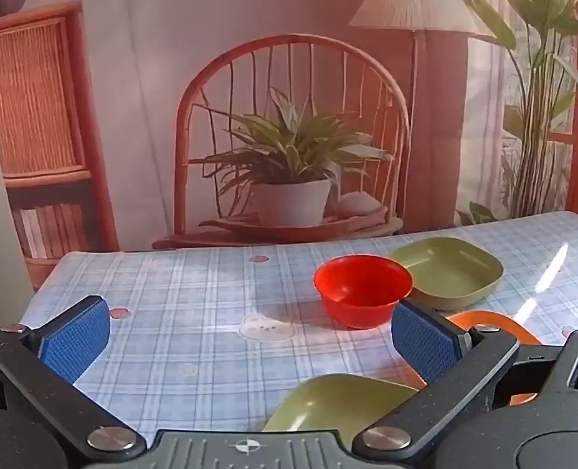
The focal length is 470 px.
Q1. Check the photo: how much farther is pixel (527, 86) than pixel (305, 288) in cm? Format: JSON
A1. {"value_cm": 17}

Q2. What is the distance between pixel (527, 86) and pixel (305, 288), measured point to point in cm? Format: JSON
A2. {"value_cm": 60}

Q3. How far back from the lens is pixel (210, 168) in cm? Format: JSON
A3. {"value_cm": 79}

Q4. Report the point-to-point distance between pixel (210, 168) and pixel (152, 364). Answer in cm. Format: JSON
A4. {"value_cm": 40}

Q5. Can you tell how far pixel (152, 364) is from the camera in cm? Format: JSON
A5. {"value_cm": 49}

